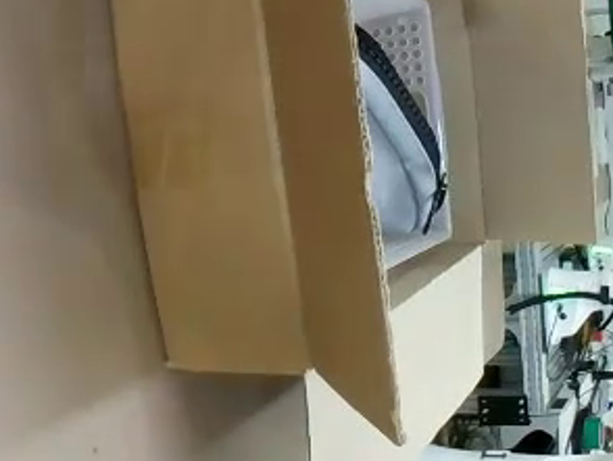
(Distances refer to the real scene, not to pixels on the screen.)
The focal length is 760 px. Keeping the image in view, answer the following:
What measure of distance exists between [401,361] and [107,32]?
29.1 centimetres

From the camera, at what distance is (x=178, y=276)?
43.2 cm

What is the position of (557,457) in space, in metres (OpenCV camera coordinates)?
(0.331, 0.301, 0.933)

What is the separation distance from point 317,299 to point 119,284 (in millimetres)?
124

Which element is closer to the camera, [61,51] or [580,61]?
[61,51]

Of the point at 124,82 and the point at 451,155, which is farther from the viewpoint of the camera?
the point at 451,155

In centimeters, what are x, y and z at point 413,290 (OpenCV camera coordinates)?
(7.8, 4.4, 54.6)

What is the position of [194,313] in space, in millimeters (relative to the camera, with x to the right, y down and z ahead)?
(-65, 47, 431)

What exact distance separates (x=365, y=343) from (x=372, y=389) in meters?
0.02

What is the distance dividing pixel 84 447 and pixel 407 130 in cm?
33.2

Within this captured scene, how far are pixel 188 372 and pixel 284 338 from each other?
99 millimetres

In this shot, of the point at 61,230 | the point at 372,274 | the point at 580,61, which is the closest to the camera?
the point at 372,274

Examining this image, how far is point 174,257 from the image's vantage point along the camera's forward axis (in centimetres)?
43.1

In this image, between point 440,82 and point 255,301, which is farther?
point 440,82

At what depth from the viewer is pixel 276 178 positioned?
1.260ft

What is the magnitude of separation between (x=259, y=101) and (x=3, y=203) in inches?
5.41

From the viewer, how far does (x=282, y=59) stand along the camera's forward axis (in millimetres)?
358

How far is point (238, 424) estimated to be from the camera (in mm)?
511

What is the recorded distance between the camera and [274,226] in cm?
39.0

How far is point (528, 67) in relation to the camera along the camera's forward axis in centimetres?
64.0

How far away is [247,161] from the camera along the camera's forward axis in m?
0.39

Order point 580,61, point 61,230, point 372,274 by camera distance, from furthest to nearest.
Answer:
point 580,61
point 61,230
point 372,274

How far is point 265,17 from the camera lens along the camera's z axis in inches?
14.56
